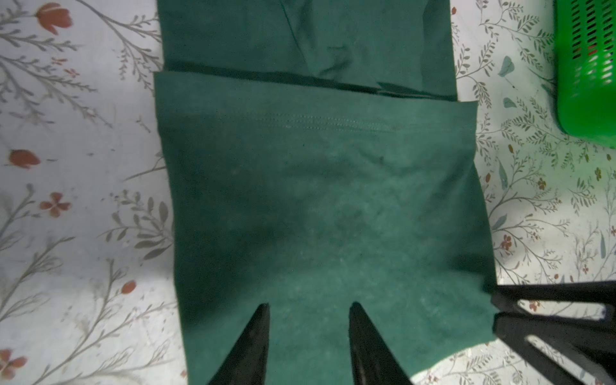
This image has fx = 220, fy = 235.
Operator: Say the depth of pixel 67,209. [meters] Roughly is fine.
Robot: 0.12 m
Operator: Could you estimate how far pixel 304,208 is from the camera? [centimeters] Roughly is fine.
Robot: 14 cm
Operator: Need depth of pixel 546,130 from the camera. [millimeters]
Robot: 262 mm
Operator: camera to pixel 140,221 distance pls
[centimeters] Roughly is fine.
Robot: 13 cm
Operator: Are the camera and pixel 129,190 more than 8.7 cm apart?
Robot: yes
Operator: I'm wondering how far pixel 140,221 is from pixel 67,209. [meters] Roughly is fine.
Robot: 0.03 m
